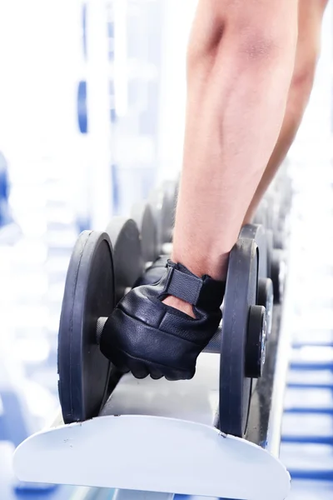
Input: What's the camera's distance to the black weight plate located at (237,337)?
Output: approx. 0.96 metres
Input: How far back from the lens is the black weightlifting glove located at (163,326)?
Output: approx. 1.00 metres
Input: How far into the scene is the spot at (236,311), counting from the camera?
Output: approx. 0.96 metres
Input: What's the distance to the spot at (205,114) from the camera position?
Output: approx. 0.95 metres
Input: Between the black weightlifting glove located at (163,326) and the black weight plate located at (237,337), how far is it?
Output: approx. 0.09 metres
